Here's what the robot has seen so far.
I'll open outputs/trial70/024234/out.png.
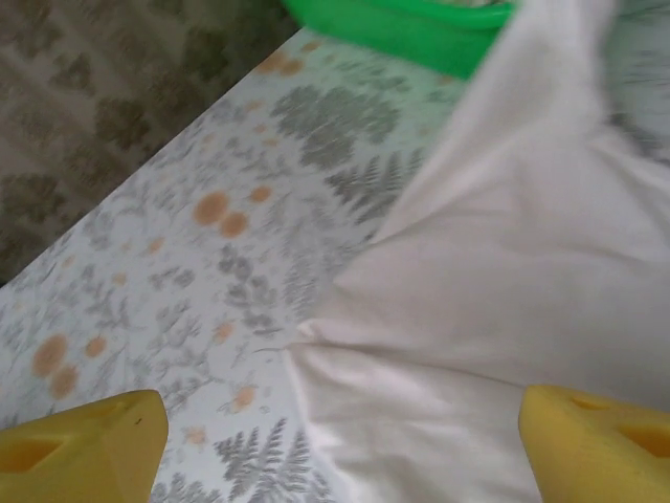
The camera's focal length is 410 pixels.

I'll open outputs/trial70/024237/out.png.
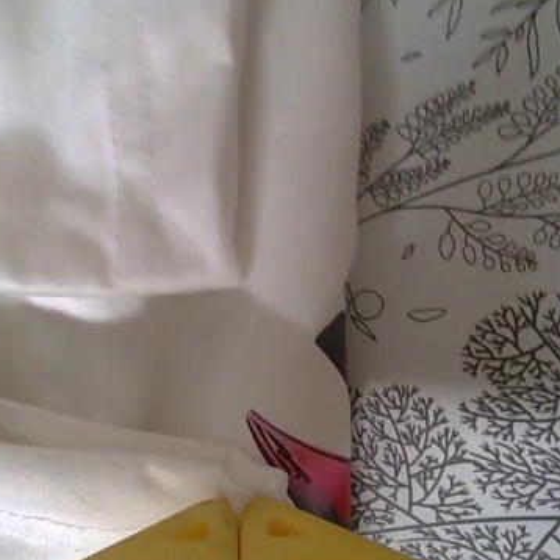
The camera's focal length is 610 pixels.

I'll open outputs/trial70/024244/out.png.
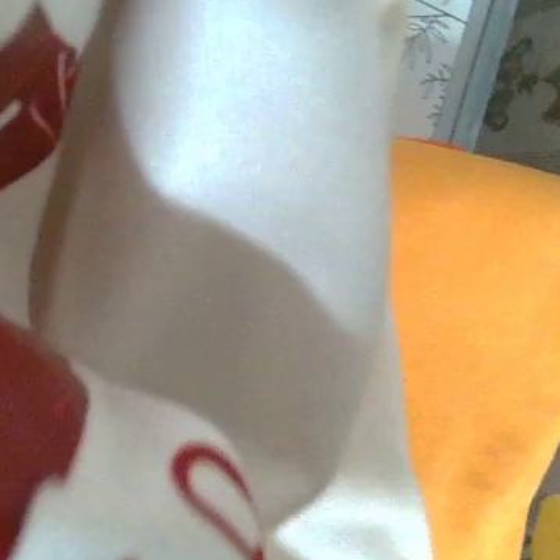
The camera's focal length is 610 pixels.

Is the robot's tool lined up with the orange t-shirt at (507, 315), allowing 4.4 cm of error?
no
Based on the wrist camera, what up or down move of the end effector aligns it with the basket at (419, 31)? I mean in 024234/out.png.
9.5 cm up in the tool frame.
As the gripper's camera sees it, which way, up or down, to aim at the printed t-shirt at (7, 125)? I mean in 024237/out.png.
The answer is up.
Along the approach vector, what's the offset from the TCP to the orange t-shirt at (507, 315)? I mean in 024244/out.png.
8.1 cm ahead.
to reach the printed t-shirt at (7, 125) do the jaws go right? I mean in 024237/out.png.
no
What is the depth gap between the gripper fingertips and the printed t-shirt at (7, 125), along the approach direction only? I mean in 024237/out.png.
5.4 cm in the pointing direction.
